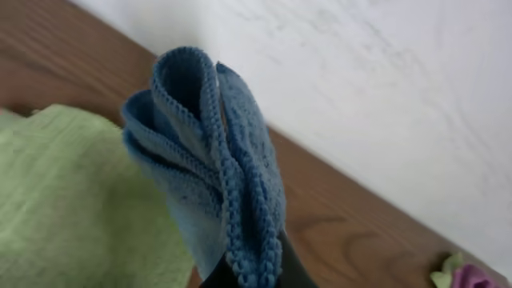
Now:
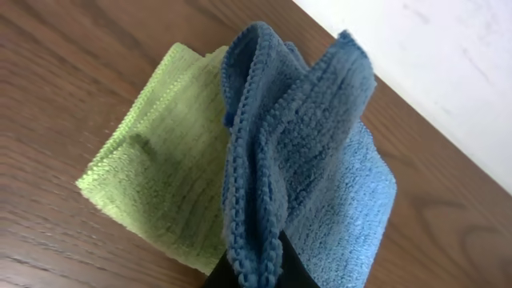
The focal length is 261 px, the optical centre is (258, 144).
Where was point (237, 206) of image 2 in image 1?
on the gripper
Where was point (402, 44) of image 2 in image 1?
[262, 83]
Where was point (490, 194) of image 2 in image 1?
[365, 202]
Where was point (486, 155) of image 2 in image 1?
[357, 170]
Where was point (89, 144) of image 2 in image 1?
out of view
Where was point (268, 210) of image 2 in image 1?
on the gripper
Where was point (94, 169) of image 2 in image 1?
out of view
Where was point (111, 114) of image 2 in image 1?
out of view
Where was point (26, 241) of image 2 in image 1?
out of view
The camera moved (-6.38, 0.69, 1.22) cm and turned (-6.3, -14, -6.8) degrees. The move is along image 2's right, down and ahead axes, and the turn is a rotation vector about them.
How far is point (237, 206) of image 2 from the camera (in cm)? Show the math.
In image 1: it moves with the camera, so can't triangulate
Estimated depth ≈ 7.5 cm
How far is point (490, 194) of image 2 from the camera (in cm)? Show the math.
In image 1: (365, 202)
Lens distortion: small
With the camera's turn undone = (365, 202) rotated by (6.3, 14, 6.8) degrees = (438, 196)
Parallax in x = 438 - 490 = -52 px
Pixels from centre = 438 - 258 = 180 px
Depth = (focal length × move right - pixels from centre × move ahead) / parallax = (261 × (-6.38) - 180 × 1.22) / (-52) = (-1665.18 - 219.6) / (-52) = -1884.78 / (-52) = 36.2 cm
